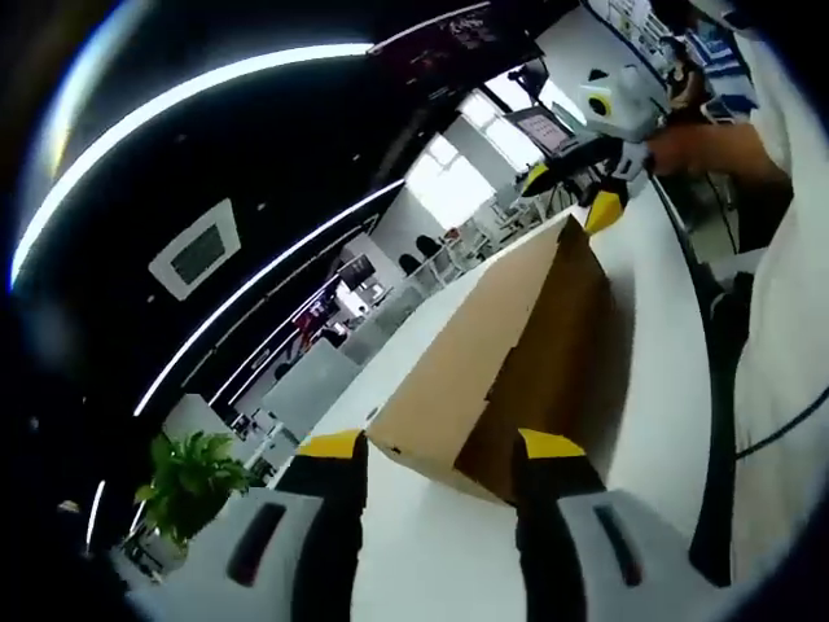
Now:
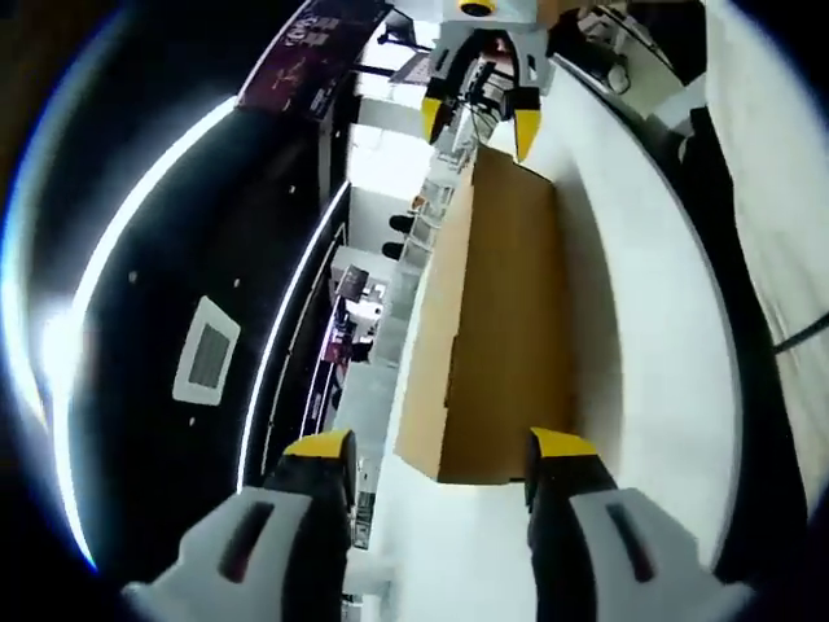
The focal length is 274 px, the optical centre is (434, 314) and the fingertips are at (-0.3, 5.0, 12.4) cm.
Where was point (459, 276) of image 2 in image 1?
[526, 305]
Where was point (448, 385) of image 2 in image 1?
[494, 383]
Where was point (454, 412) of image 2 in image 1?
[489, 407]
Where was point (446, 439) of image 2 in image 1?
[475, 431]
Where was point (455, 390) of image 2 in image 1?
[496, 389]
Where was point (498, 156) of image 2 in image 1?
[579, 230]
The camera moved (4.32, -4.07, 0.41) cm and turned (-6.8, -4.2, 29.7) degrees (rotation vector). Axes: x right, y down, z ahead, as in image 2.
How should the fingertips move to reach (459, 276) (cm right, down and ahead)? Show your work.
Match in image 1: (526, 305)
Lens distortion: small
With the camera's turn undone = (526, 305) rotated by (6.8, 4.2, -29.7) degrees = (524, 221)
Disparity in x = 524 - 459 = 65 px
Pixels from centre = 524 - 434 = 90 px
Depth = (focal length · move right - pixels from centre · move ahead) / disparity = (274 · 4.32 - 90 · 0.41) / 65 = (1183.68 - 36.9) / 65 = 1146.78 / 65 = 17.6 cm
Right of the camera = (x - centre x) · depth / focal length = (459 - 434) · 17.6 / 274 = 1.6 cm
Down from the camera = (y - centre y) · depth / focal length = (276 - 314) · 17.6 / 274 = -2.4 cm
From the fingertips = (right, down, depth) - fingertips = (1.6, -2.4, 17.6) - (-0.3, 5.0, 12.4) = (1.9, -7.4, 5.2) cm
If I closed now, would that point be between the fingertips? no
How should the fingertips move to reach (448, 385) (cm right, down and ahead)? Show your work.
Match in image 1: (494, 383)
Lens distortion: small
With the camera's turn undone = (494, 383) rotated by (6.8, 4.2, -29.7) degrees = (532, 308)
Disparity in x = 532 - 448 = 84 px
Pixels from centre = 532 - 434 = 98 px
Depth = (focal length · move right - pixels from centre · move ahead) / disparity = (274 · 4.32 - 98 · 0.41) / 84 = (1183.68 - 40.18) / 84 = 1143.5 / 84 = 13.6 cm
Right of the camera = (x - centre x) · depth / focal length = (448 - 434) · 13.6 / 274 = 0.7 cm
Down from the camera = (y - centre y) · depth / focal length = (385 - 314) · 13.6 / 274 = 3.5 cm
From the fingertips = (right, down, depth) - fingertips = (0.7, 3.5, 13.6) - (-0.3, 5.0, 12.4) = (1.0, -1.5, 1.2) cm
If I closed now, would that point be between the fingertips? maybe
